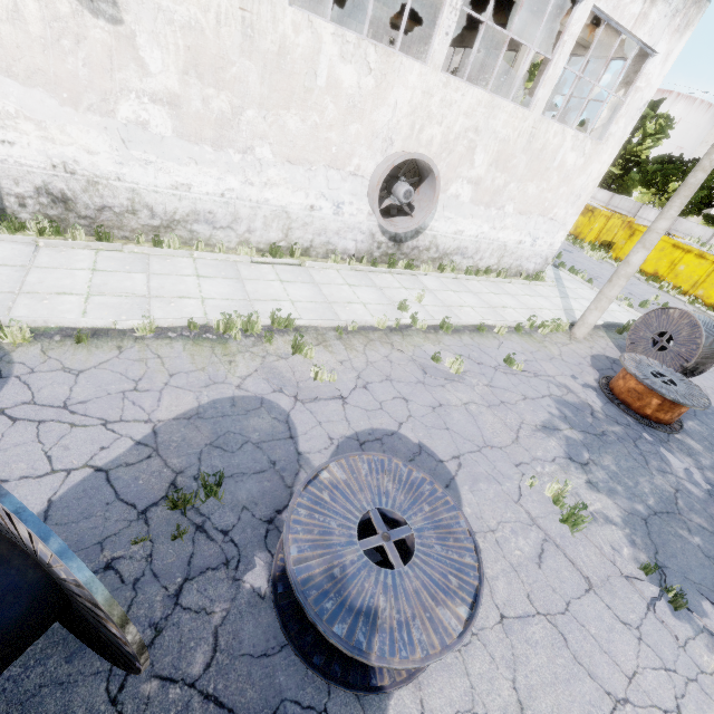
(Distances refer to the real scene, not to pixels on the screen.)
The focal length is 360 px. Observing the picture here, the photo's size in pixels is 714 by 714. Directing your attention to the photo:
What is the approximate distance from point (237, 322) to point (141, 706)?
5418mm

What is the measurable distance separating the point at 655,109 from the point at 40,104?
1772 inches

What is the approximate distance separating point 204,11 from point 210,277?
5.09 meters

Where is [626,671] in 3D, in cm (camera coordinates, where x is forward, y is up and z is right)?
(411, -361, 310)

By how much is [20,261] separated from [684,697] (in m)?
12.2

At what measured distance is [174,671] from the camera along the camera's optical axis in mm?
3102

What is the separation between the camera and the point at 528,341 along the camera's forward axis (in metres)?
10.6

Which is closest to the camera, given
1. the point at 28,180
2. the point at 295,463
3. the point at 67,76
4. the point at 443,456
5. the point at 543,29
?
the point at 295,463

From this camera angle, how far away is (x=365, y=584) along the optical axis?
3.25 m

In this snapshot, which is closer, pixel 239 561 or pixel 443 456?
pixel 239 561

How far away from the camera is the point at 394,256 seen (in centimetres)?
1243

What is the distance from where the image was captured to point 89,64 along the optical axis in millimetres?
6773

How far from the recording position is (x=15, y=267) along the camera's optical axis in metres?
6.84

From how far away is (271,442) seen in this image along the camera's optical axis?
527 cm

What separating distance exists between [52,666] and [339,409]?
14.0ft

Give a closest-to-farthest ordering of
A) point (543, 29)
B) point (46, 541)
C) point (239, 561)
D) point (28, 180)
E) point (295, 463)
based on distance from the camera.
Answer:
point (46, 541) < point (239, 561) < point (295, 463) < point (28, 180) < point (543, 29)

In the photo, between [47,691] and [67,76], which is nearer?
[47,691]

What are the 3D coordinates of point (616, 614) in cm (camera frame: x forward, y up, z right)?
(462, -333, 336)

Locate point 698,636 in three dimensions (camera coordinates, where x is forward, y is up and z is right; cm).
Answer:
(469, -367, 449)

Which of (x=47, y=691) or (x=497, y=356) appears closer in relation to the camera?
(x=47, y=691)

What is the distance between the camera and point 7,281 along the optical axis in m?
6.46

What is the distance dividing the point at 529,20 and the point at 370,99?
27.9ft

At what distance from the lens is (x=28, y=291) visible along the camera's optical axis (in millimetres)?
6402
